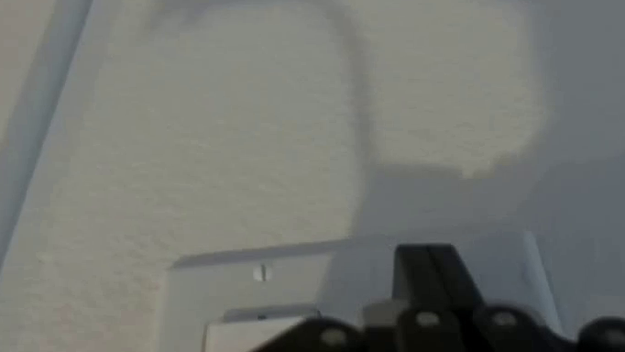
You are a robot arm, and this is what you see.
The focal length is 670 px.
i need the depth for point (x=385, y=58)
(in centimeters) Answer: Approx. 27.3 cm.
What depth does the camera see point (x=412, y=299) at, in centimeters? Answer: Approx. 14.0 cm.
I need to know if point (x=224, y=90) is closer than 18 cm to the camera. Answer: Nope.
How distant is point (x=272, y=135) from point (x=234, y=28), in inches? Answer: Approx. 3.0 in.
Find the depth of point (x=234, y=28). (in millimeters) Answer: Approx. 305 mm.
